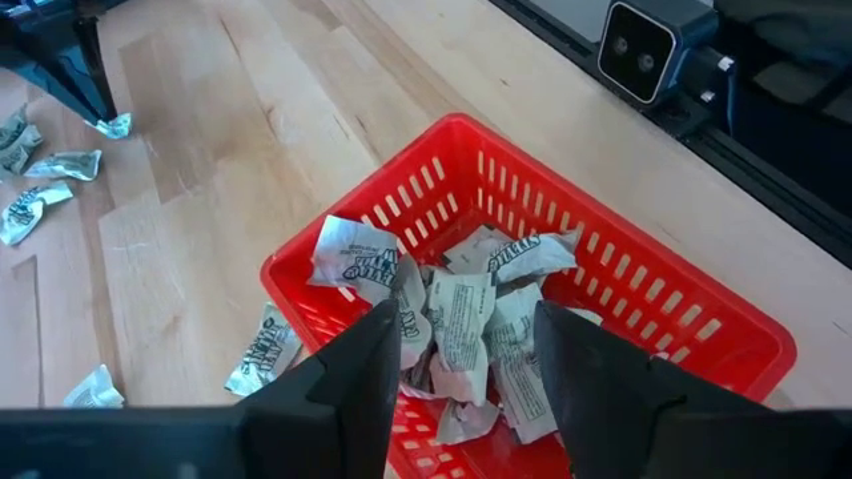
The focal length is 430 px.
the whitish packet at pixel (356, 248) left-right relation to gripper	Left.
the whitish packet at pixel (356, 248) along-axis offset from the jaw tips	78 millimetres.
